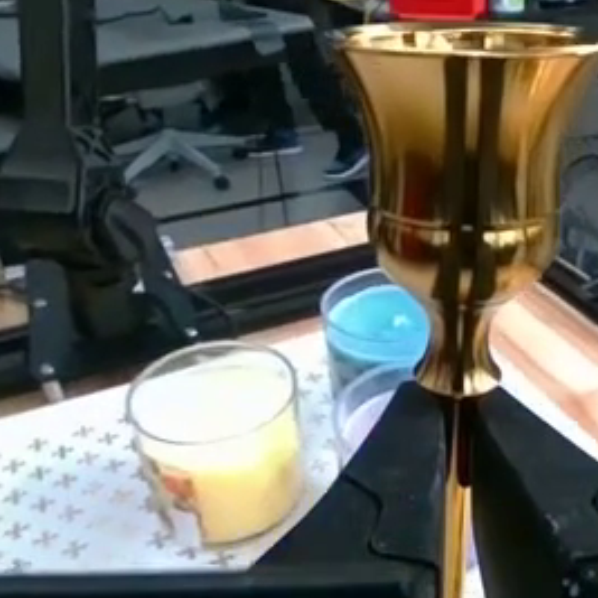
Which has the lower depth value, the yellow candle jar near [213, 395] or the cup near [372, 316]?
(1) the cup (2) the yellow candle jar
2
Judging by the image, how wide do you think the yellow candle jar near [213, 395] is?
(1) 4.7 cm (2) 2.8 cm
1
